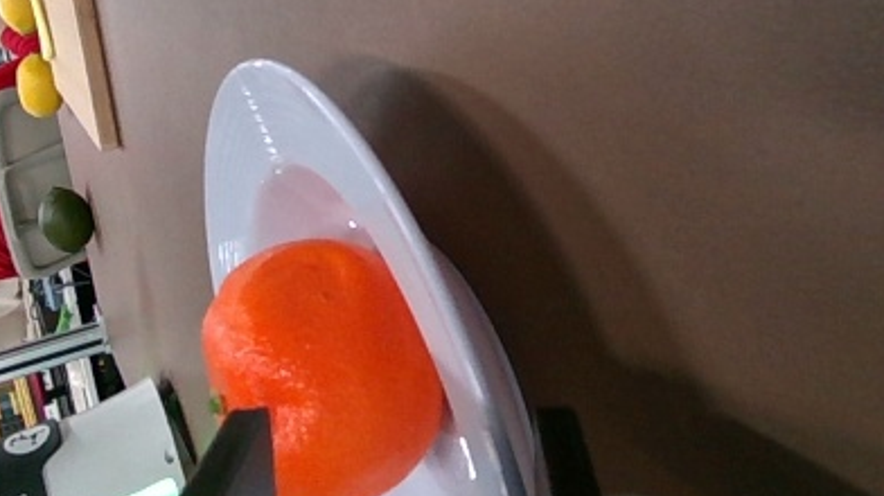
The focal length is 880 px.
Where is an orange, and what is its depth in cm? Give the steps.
Position in the image: (310, 330)
Edges: (264, 254), (383, 492)
Apparent size = sqrt((383 - 264)^2 + (492 - 254)^2) = 266 px
True size ≈ 6.5 cm
Distance from the camera = focal length * true size / apparent size = 880 * 6.5 / 266 = 21.5 cm
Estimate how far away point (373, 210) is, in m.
0.19
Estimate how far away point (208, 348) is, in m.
0.22
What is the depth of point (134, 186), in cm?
73.1
